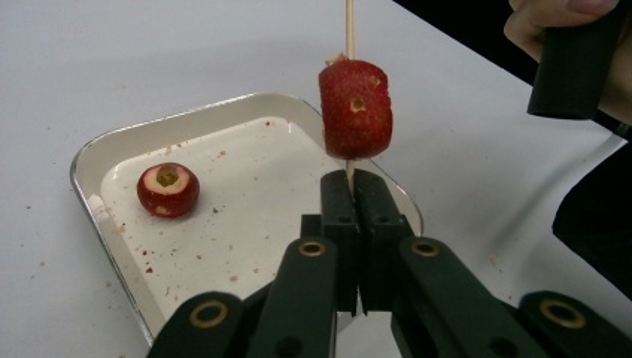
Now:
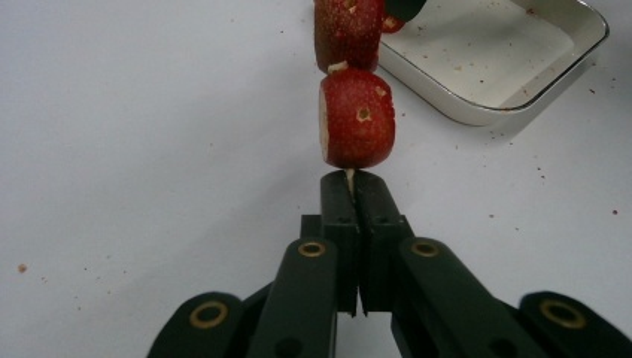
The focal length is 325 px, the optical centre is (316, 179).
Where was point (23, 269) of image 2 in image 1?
out of view
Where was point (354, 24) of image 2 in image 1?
moved
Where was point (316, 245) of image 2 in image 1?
on the gripper
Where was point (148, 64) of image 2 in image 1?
out of view
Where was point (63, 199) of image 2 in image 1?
out of view
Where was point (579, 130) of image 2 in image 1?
out of view
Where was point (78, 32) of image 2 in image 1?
out of view
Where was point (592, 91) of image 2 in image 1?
hidden
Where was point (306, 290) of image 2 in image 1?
on the gripper
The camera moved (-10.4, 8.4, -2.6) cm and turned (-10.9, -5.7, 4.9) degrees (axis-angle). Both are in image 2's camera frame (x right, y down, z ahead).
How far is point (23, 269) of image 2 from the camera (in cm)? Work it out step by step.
In image 1: out of view, so can't triangulate
Estimated depth ≈ 11.5 cm
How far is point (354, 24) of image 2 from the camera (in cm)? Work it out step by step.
In image 1: it moved, so can't triangulate
Estimated depth ≈ 8.3 cm
